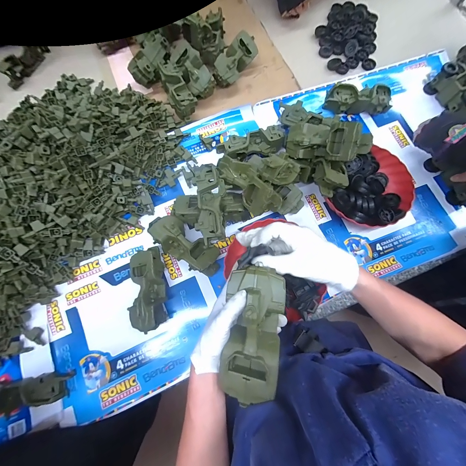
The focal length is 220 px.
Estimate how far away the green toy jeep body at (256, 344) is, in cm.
30.9
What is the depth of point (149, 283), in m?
0.490
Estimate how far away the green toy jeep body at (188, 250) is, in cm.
55.5
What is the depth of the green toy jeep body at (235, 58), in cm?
70.2
